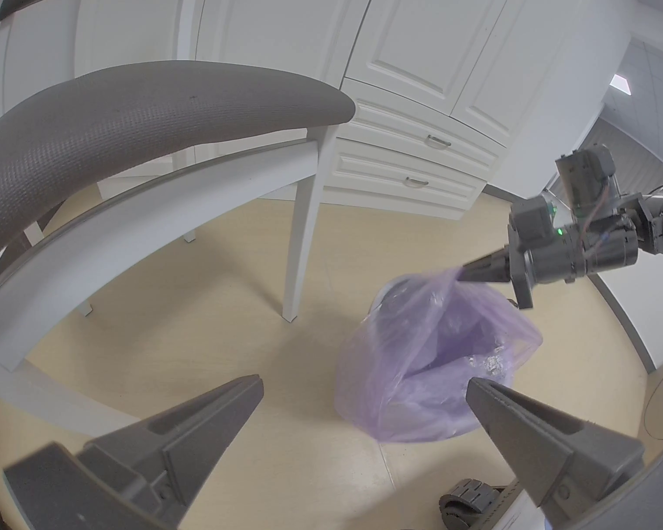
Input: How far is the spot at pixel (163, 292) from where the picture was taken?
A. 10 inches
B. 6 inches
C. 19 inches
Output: C. 19 inches
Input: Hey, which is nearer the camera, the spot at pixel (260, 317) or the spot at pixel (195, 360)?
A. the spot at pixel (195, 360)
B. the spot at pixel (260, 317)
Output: A. the spot at pixel (195, 360)
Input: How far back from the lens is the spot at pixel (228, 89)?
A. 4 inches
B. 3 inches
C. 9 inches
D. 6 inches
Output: A. 4 inches
